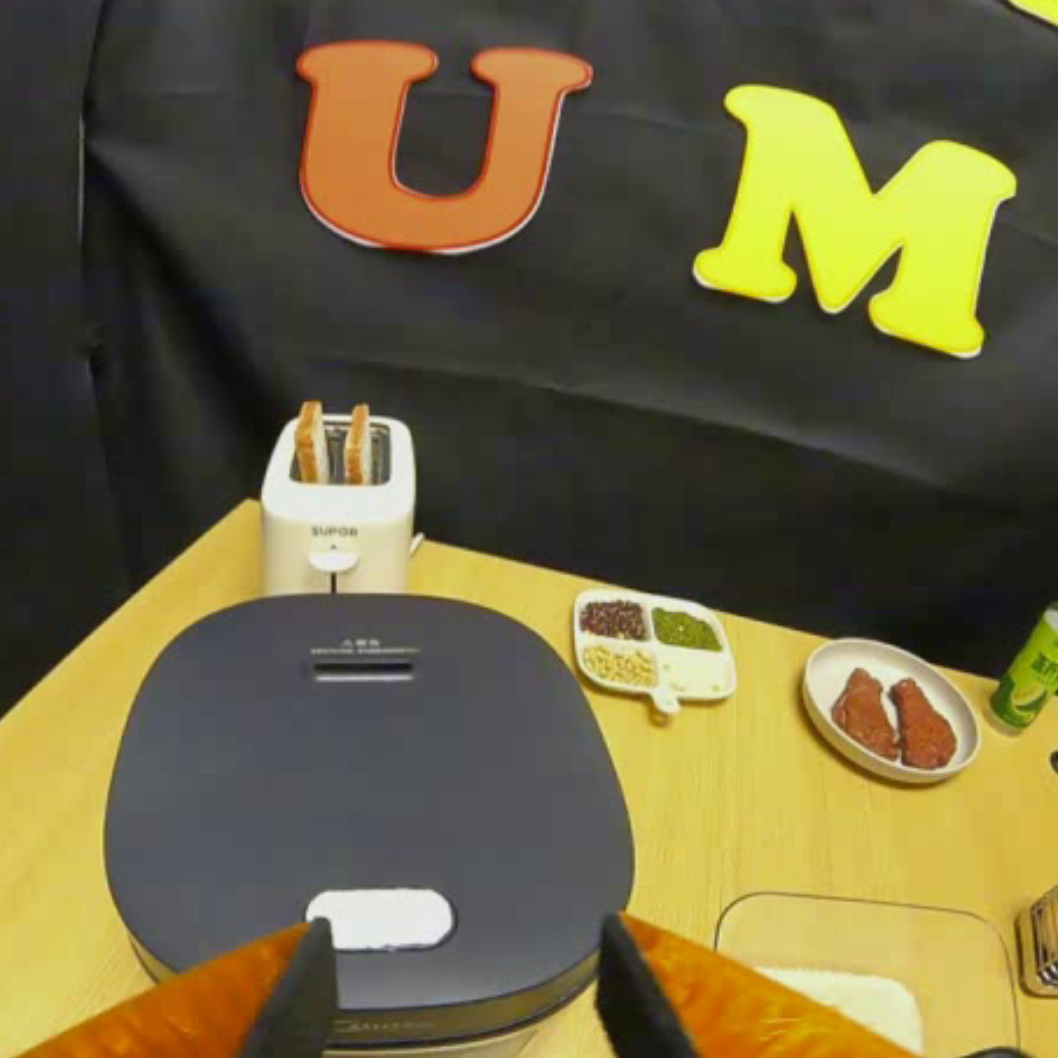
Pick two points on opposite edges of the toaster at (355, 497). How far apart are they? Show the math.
True size ≈ 11.3 cm
Endpoints: (260, 499), (414, 496)
Size in pixels = sqrt((414 - 260)^2 + (499 - 496)^2) = 154 px
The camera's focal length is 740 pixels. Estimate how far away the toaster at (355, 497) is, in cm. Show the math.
Depth = focal length * true size / size in pixels = 740 * 11.3 / 154 = 54.3 cm
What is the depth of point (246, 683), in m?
0.30
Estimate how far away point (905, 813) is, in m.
0.51
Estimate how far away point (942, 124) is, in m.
0.50
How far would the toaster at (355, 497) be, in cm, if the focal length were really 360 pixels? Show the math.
Depth = focal length * true size / size in pixels = 360 * 11.3 / 154 = 26.4 cm
